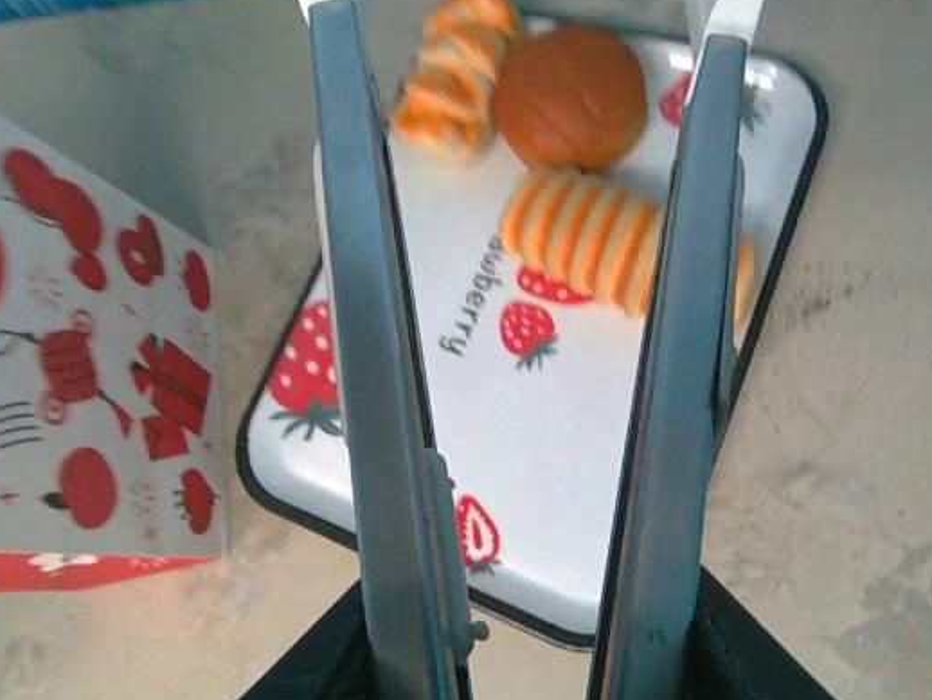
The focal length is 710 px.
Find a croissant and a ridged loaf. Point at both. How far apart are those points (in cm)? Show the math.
Croissant: pixel (452, 56), depth ≈ 42.4 cm
Ridged loaf: pixel (587, 236), depth ≈ 38.1 cm
Offset in the image plane ≈ 14.0 cm
Depth offset = 42.4 - 38.1 = 4.3 cm
Straight-line distance = √(offset in the image plane² + depth offset²) = √(14.0² + 4.3²) = 14.6 cm
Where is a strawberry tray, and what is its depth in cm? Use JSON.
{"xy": [551, 470], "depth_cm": 39.1}
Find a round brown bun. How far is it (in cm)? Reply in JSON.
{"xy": [569, 96], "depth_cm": 40.0}
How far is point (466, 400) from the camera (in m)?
0.41
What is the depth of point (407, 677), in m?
0.07
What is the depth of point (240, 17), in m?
0.54
